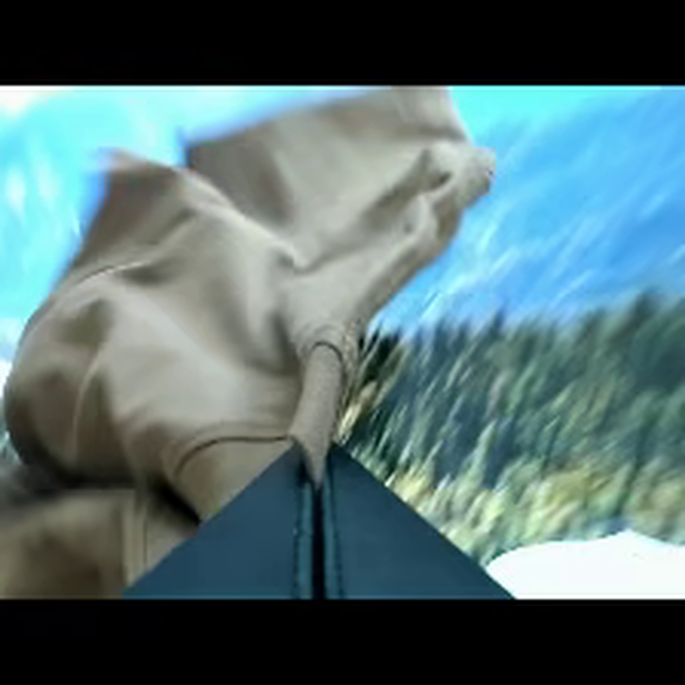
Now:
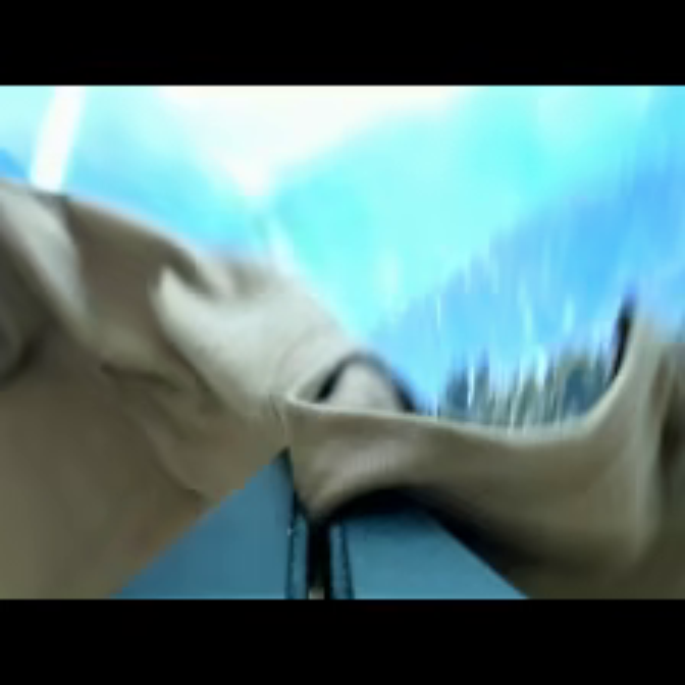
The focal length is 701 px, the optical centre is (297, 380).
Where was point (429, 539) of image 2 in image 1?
on the gripper
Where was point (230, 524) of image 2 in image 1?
on the gripper
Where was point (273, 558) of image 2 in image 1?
on the gripper
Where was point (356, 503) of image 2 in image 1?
on the gripper
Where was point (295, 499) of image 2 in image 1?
on the gripper
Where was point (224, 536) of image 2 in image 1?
on the gripper
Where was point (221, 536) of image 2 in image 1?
on the gripper
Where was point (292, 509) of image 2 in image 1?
on the gripper
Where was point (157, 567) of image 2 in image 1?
on the gripper
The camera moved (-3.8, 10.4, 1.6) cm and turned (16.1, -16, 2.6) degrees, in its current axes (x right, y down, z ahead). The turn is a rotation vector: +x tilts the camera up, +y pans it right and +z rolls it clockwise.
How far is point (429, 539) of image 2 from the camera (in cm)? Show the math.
In image 1: it moves with the camera, so can't triangulate
Depth ≈ 11.5 cm
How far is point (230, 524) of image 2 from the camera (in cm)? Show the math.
In image 1: it moves with the camera, so can't triangulate
Depth ≈ 12.0 cm
